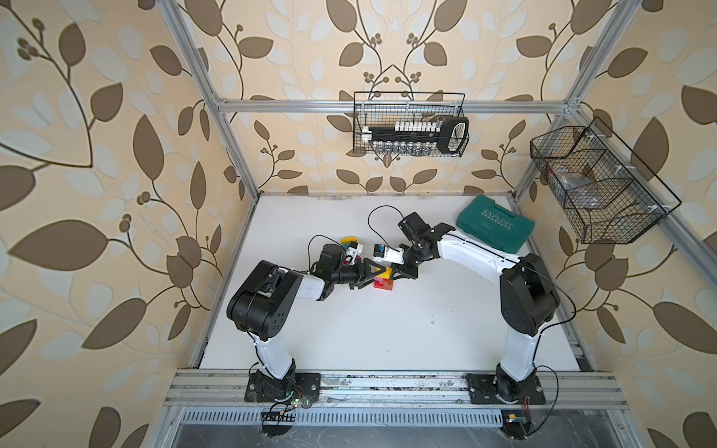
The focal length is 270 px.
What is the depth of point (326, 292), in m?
0.740
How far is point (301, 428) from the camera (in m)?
0.703
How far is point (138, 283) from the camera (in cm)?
65.6
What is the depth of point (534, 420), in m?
0.709
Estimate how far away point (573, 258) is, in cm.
94.0
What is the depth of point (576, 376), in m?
0.784
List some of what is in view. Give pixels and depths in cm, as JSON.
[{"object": "aluminium base rail", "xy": [197, 398], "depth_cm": 74.1}, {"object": "clear plastic bag", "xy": [567, 180], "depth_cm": 73.9}, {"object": "green plastic tool case", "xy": [481, 218], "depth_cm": 108.4}]
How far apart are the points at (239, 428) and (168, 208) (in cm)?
60.6
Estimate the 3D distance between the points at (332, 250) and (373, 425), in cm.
46.1
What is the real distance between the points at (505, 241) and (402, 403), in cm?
66.1
